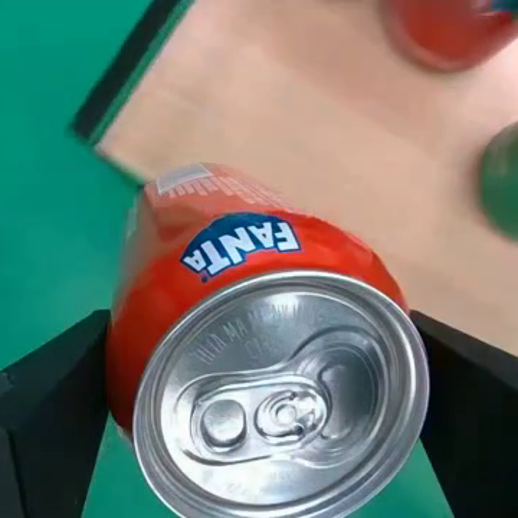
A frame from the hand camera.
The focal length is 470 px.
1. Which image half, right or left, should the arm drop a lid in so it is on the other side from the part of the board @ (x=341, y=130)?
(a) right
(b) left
b
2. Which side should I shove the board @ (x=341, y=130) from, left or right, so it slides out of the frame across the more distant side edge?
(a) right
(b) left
a
